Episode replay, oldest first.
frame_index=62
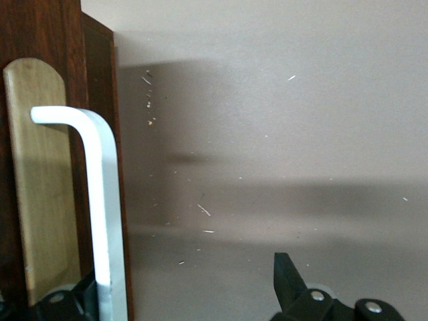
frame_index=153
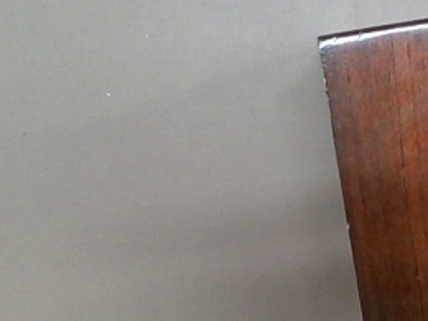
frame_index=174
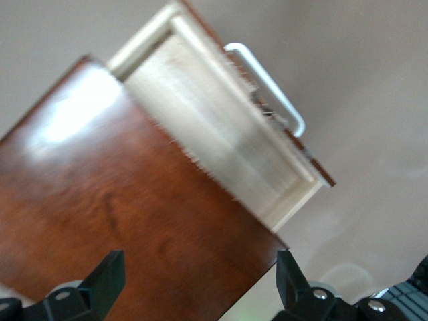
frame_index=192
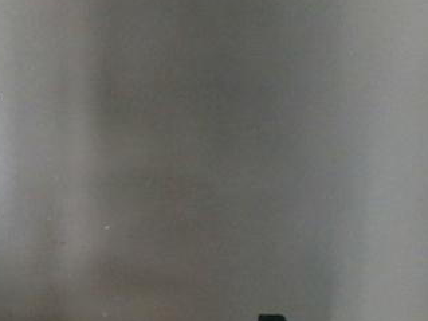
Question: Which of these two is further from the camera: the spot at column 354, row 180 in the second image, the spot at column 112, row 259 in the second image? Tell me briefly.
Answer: The spot at column 112, row 259 in the second image.

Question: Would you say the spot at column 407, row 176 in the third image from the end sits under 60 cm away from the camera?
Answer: Yep.

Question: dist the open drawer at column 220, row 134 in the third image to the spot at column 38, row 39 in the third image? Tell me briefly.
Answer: They're about 34.5 cm apart.

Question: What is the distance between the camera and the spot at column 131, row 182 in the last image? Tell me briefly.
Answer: 32.8 cm from the camera.

